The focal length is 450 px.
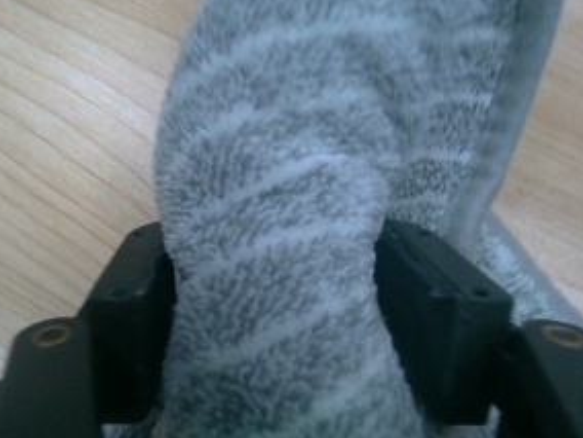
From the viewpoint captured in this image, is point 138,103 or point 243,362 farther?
point 138,103

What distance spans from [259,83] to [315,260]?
0.112 ft

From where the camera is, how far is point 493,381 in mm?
73

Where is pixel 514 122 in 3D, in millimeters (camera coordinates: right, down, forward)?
(50, -22, 108)

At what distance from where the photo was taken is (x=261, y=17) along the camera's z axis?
0.273ft

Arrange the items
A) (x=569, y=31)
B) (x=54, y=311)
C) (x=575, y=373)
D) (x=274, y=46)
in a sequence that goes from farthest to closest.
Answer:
(x=569, y=31), (x=54, y=311), (x=274, y=46), (x=575, y=373)

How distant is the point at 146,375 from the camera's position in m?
0.071

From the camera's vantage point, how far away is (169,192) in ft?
0.263

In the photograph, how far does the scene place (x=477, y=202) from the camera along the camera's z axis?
0.343ft

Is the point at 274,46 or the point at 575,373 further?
the point at 274,46

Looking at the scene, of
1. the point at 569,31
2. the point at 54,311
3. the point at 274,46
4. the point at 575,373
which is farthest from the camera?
the point at 569,31

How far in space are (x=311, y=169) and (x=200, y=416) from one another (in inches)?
1.79

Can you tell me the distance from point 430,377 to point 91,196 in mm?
102

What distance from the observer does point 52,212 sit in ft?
0.410

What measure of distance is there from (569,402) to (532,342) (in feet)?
0.038

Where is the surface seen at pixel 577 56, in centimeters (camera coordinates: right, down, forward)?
(8.6, -4.9, 14.8)

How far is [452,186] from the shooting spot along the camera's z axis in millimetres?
104

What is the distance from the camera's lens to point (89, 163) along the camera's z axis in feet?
0.423

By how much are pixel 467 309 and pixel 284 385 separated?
0.030 meters

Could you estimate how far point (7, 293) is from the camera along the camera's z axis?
11.9 centimetres

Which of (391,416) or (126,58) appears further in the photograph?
(126,58)

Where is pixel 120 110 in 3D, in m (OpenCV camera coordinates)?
(-0.053, -0.034, 0.134)

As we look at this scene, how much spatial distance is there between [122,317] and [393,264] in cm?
5.1
